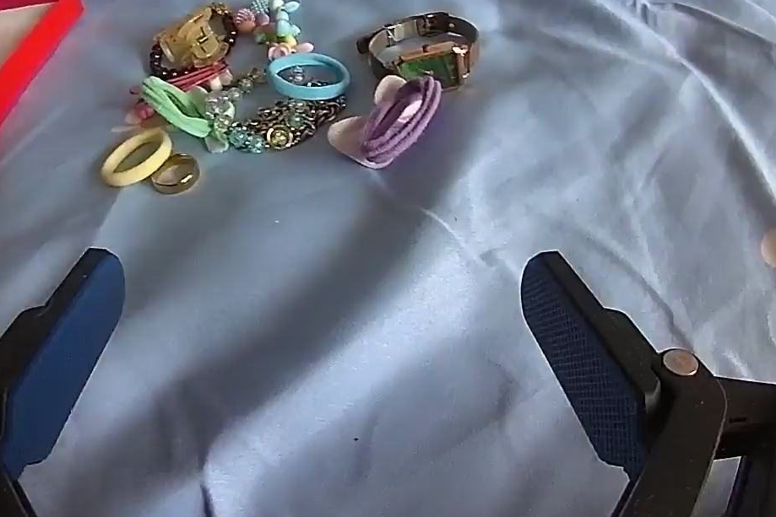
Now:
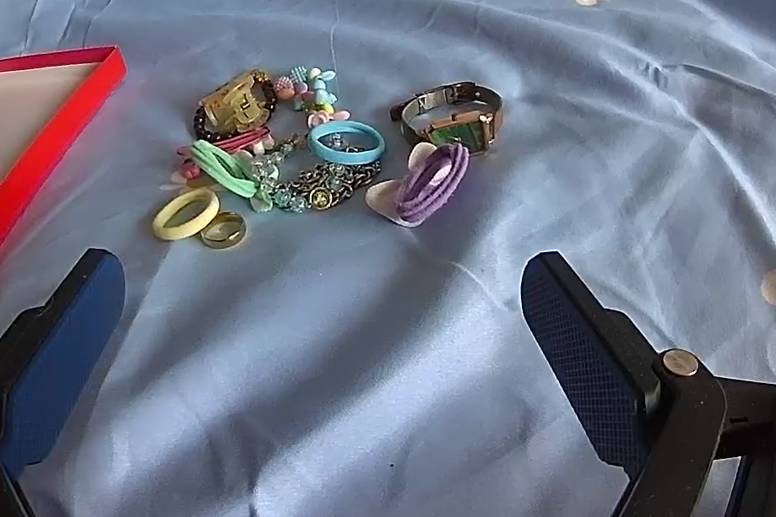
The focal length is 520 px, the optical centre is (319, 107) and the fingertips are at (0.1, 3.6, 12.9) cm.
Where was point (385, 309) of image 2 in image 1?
[347, 262]
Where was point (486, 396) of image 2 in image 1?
[460, 363]
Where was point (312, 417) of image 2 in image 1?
[267, 385]
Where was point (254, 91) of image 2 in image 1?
[213, 24]
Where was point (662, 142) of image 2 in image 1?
[653, 82]
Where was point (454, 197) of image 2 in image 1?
[425, 135]
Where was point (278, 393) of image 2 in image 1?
[230, 357]
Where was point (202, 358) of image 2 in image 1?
[149, 317]
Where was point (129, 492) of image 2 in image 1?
[78, 467]
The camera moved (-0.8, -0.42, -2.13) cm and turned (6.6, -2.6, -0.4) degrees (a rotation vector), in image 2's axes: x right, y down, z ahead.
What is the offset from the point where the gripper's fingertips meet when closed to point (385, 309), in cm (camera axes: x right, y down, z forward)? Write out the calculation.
In image 1: (347, 262)
Lens distortion: too large to triangulate
Estimated depth: about 18.7 cm
Right of the camera: about 2.5 cm
Down from the camera: about 7.7 cm
Offset = (right, down, depth) - fingertips = (2.5, 7.7, 18.7) - (0.1, 3.6, 12.9) = (2.4, 4.1, 5.8) cm
Between the fingers? no
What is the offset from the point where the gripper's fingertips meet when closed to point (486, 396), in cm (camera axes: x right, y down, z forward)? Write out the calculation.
In image 1: (460, 363)
Lens distortion: too large to triangulate
Estimated depth: about 15.2 cm
Right of the camera: about 5.8 cm
Down from the camera: about 9.9 cm
Offset = (right, down, depth) - fingertips = (5.8, 9.9, 15.2) - (0.1, 3.6, 12.9) = (5.7, 6.3, 2.3) cm
Between the fingers? no
